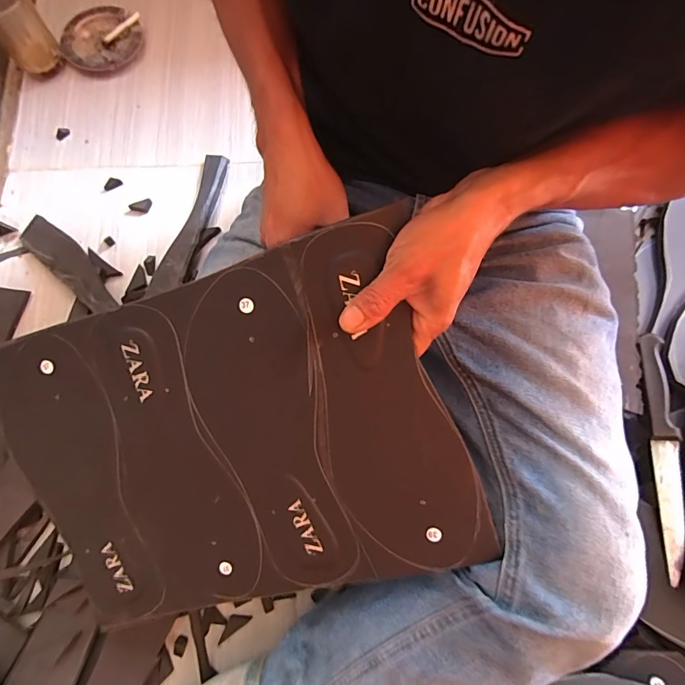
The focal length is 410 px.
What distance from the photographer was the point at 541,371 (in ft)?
1.056

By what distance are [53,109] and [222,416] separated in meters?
0.585

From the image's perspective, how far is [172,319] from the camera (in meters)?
0.303

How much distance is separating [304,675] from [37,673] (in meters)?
0.254

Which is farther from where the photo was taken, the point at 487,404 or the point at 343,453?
the point at 487,404

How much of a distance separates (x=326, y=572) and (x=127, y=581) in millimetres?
175

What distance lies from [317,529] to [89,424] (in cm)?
19.9

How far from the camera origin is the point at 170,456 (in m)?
0.321

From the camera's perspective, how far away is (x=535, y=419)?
12.07 inches

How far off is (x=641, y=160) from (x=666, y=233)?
0.340 metres

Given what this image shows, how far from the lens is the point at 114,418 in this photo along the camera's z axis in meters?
0.323

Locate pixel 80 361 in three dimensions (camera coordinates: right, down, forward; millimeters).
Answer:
(-203, 16, 319)

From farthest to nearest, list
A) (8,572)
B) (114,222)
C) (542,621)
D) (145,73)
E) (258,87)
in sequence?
(145,73) > (114,222) > (8,572) > (258,87) > (542,621)

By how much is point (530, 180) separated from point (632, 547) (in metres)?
0.244

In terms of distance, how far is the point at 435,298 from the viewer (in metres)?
0.260

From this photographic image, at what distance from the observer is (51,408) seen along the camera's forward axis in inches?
12.89

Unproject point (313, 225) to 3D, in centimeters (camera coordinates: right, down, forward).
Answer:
(-2.2, -8.9, 31.9)

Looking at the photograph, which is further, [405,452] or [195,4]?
[195,4]

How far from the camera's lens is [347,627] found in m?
0.332

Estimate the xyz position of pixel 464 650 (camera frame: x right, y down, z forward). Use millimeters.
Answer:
(89, 225, 290)

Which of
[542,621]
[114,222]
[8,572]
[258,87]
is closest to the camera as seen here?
[542,621]

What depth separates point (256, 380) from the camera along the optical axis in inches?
11.87
